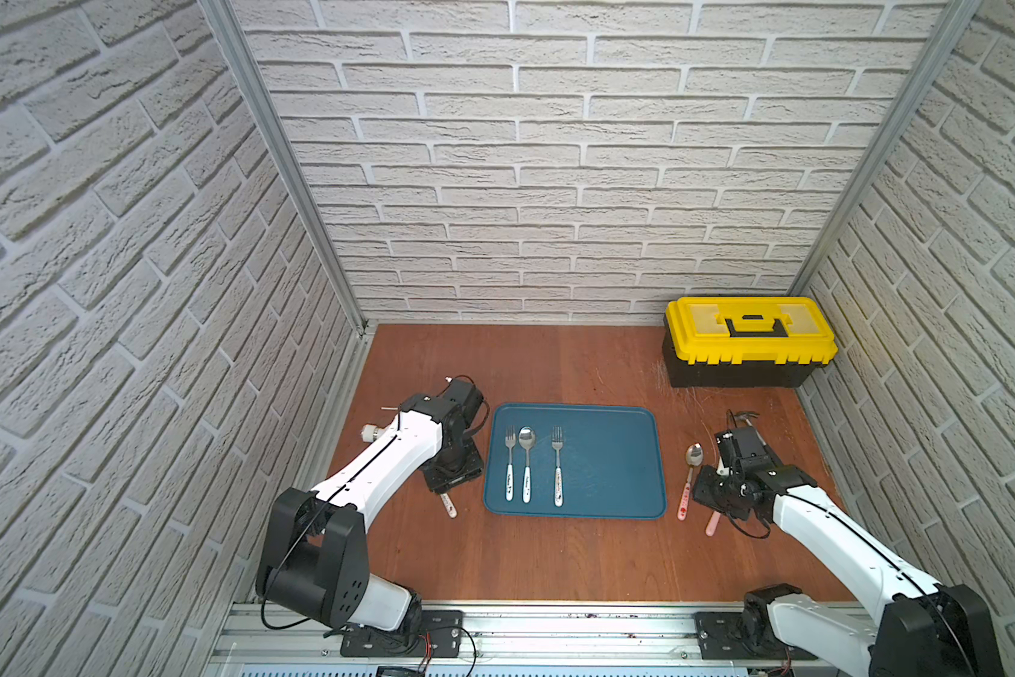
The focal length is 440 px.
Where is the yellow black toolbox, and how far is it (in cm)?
(711, 341), 97.2 cm
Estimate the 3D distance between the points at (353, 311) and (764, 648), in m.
1.184
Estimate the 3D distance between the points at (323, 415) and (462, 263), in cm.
51.8
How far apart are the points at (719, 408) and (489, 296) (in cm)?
66.3
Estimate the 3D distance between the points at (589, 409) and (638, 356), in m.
0.218
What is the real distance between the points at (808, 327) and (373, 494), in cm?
96.5
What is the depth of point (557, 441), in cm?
98.6
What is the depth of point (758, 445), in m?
0.685
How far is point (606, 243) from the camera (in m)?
1.067
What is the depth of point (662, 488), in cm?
91.7
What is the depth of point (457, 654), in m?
0.735
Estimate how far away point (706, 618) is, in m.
0.770
